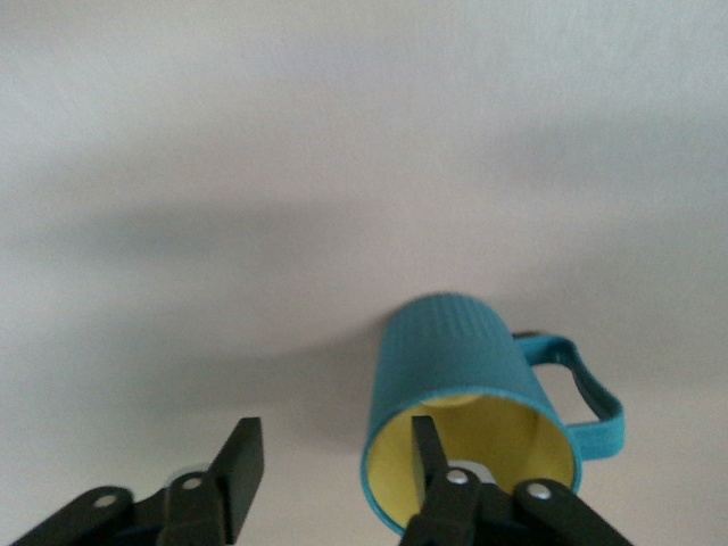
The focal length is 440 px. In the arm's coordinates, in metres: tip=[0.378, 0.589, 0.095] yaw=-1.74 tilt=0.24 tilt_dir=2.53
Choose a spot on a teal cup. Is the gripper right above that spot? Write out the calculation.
Teal cup: at (455, 377)
Going straight down, the gripper lands at: (365, 316)
Gap right in the picture: about 0.044 m
Gap up in the picture: about 0.015 m, after correcting for the viewing angle (in raw pixels, the point is below the landing spot)
Picture right, in the arm's axes = (cos(yaw), sin(yaw)) = (cos(-1.74), sin(-1.74)) = (-0.168, -0.986)
Picture up, in the arm's axes = (-sin(yaw), cos(yaw)) = (0.986, -0.168)
Move = gap right * picture right + gap up * picture up = 0.044 * (-0.168, -0.986) + 0.015 * (0.986, -0.168) = (0.007, -0.046) m
Target = tip + move = (0.378, 0.589) + (0.007, -0.046) = (0.385, 0.543) m
Length of the move = sqrt(0.007^2 + (-0.046)^2) = 0.047 m
Lined up (within 0.02 m)? 0.047 >= 0.02, so no
